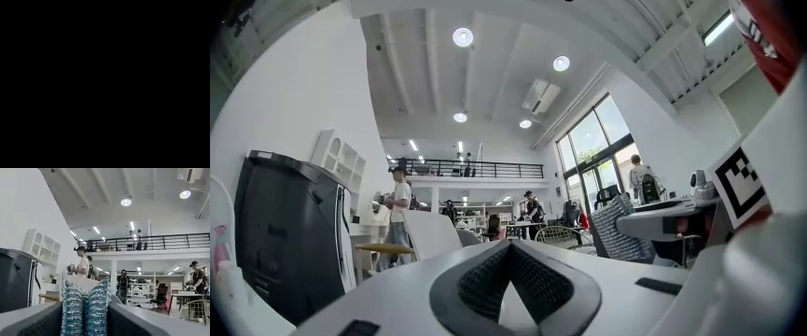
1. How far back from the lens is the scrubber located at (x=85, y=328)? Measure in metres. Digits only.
0.09
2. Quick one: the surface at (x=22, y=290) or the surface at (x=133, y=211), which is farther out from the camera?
surface at (x=133, y=211)
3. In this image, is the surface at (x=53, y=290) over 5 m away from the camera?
No
